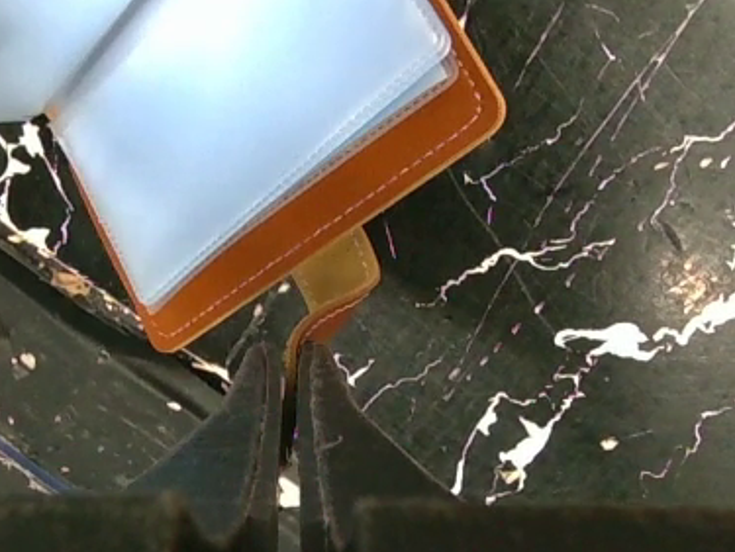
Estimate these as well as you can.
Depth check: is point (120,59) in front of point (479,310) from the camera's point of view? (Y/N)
Y
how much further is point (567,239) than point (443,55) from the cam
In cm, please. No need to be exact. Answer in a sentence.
It's 5 cm deeper.
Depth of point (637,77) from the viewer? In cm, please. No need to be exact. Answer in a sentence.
It's roughly 17 cm from the lens.
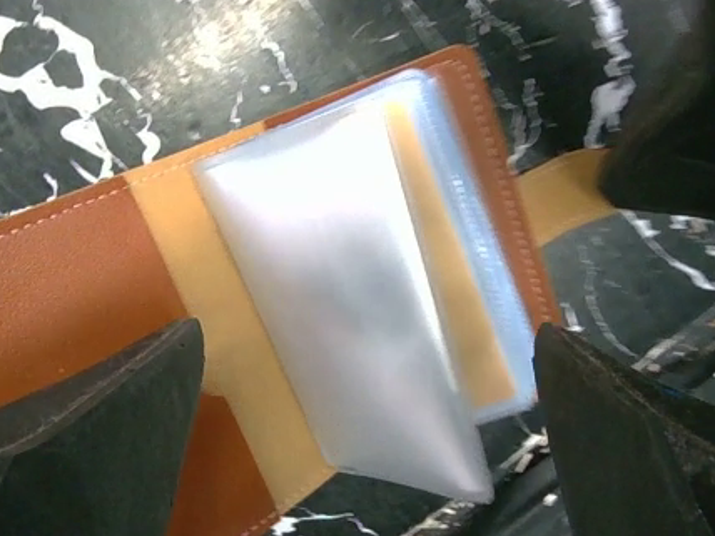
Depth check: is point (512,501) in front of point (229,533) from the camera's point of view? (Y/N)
N
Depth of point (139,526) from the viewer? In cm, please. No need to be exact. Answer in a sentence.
It's roughly 11 cm from the lens.
